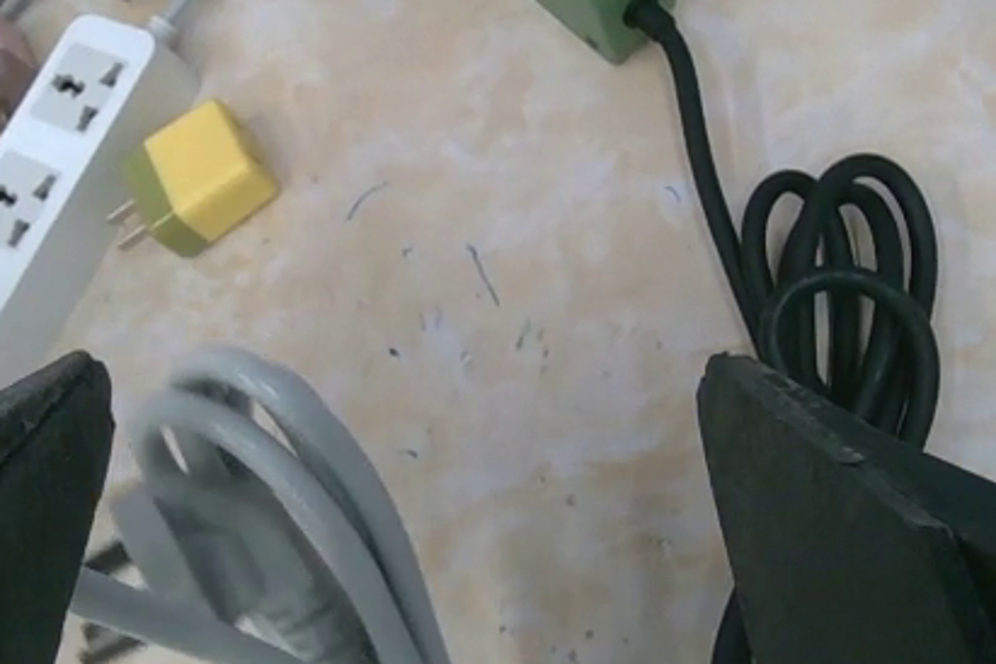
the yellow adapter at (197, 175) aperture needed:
4.9 centimeters
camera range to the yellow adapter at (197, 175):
36.9 centimeters
